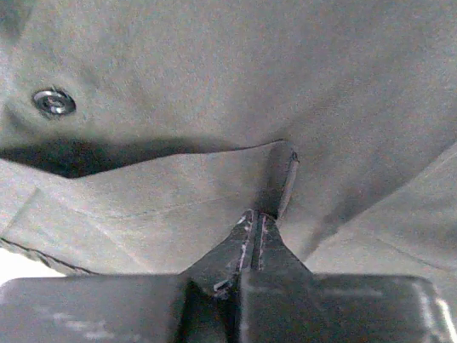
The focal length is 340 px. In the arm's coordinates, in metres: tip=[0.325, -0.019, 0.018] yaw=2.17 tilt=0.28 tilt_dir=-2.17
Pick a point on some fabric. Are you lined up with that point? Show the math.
Fabric: pixel (281, 173)
Spot straight below the gripper: (260, 213)
Gap right in the picture ≈ 0.009 m
Gap up in the picture ≈ 0.024 m
Picture right, in the arm's axes = (cos(yaw), sin(yaw)) = (cos(2.17), sin(2.17)) = (-0.564, 0.826)
Picture up, in the arm's axes = (-sin(yaw), cos(yaw)) = (-0.826, -0.564)
Move = gap right × picture right + gap up × picture up = 0.009 × (-0.564, 0.826) + 0.024 × (-0.826, -0.564) = (-0.025, -0.006) m
Target = tip + move = (0.325, -0.019) + (-0.025, -0.006) = (0.300, -0.025) m
Distance to move = √((-0.025)² + (-0.006)²) = 0.026 m
Lined up (within 0.02 m)? 0.026 ≥ 0.02, so no
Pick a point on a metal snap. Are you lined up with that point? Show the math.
Metal snap: pixel (53, 104)
Spot straight below the gripper: (260, 213)
Gap right in the picture ≈ -0.079 m
Gap up in the picture ≈ 0.051 m
Picture right, in the arm's axes = (cos(yaw), sin(yaw)) = (cos(2.17), sin(2.17)) = (-0.564, 0.826)
Picture up, in the arm's axes = (-sin(yaw), cos(yaw)) = (-0.826, -0.564)
Move = gap right × picture right + gap up × picture up = -0.079 × (-0.564, 0.826) + 0.051 × (-0.826, -0.564) = (0.002, -0.094) m
Target = tip + move = (0.325, -0.019) + (0.002, -0.094) = (0.327, -0.113) m
Distance to move = √(0.002² + (-0.094)²) = 0.094 m
Lined up (within 0.02 m)? 0.094 ≥ 0.02, so no
